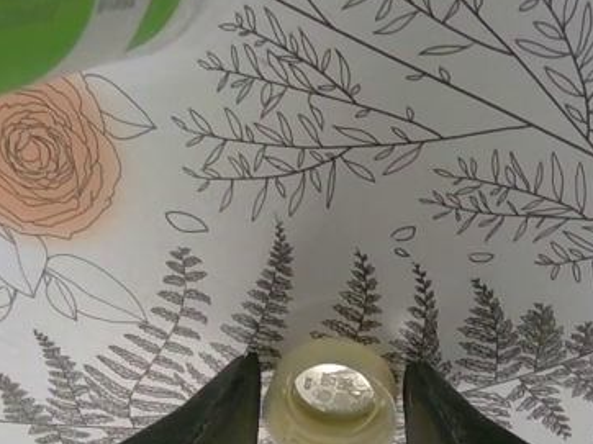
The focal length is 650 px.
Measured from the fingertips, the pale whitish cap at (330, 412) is 0.9cm away.
